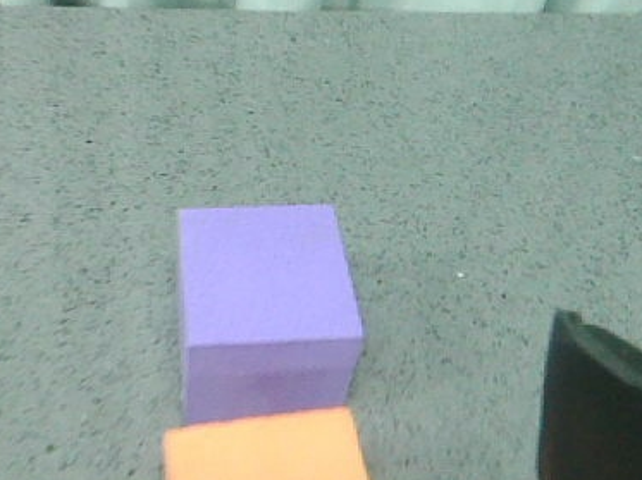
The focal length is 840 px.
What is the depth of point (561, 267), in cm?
38.8
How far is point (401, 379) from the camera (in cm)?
34.2
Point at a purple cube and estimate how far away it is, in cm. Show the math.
Position in the image: (269, 312)
Endpoints: (182, 316), (357, 309)
Size in the image = sqrt((357 - 182)^2 + (316 - 309)^2) = 175 px
True size: about 6.0 cm
Distance = focal length * true size / size in the image = 840 * 6.0 / 175 = 28.8 cm
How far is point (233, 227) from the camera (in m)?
0.312
